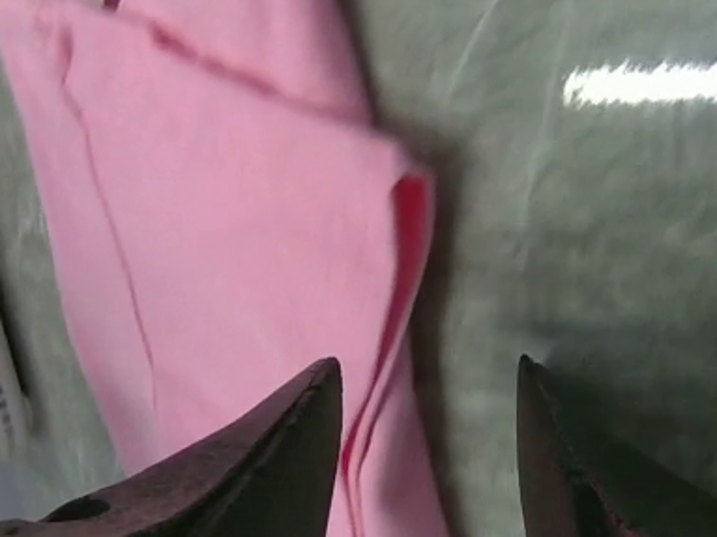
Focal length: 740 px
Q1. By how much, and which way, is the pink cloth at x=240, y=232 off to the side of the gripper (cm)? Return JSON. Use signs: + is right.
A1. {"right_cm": -5.5}

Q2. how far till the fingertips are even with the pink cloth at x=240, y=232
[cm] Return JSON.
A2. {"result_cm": 6.2}

